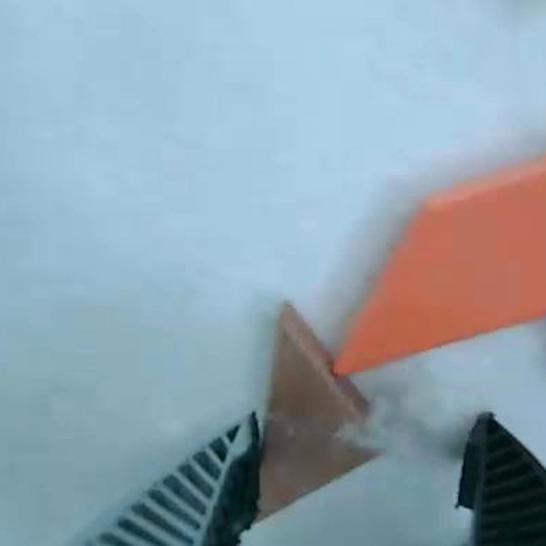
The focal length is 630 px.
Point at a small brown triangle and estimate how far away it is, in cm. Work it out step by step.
Location: (304, 410)
Edges: (268, 411), (361, 420)
Apparent size = sqrt((361 - 268)^2 + (420 - 411)^2) = 93 px
Physical size: about 1.9 cm
Distance from the camera = focal length * physical size / apparent size = 630 * 1.9 / 93 = 12.9 cm
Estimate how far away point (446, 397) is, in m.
0.125
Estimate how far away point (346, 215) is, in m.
0.116
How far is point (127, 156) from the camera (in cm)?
11.9
